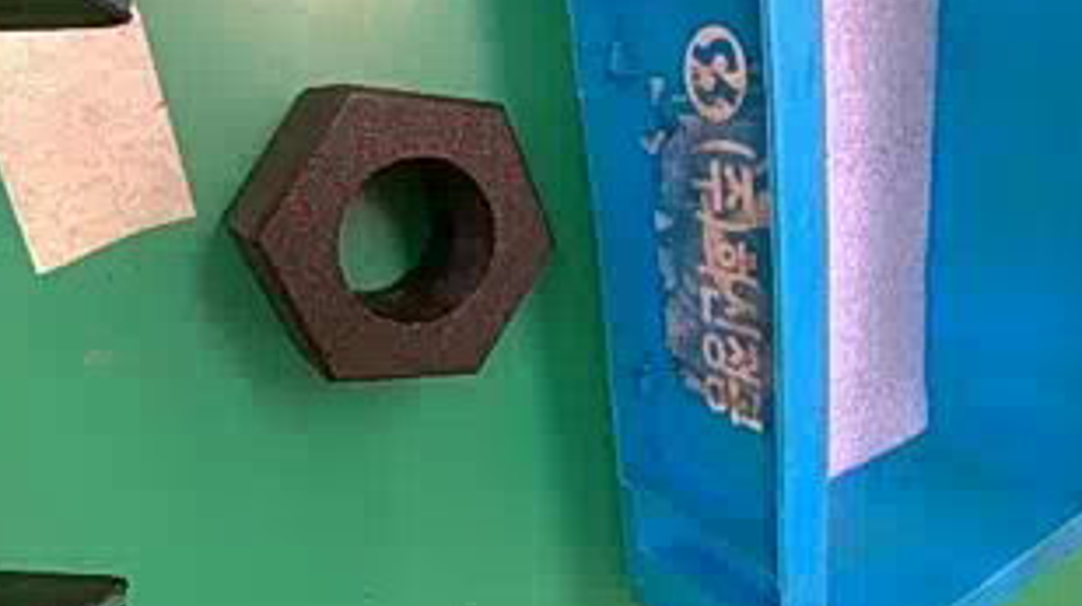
the nut at pixel column 421, row 327 physical width (cm) = 9.7
the nut at pixel column 421, row 327 camera distance (cm) = 23.4
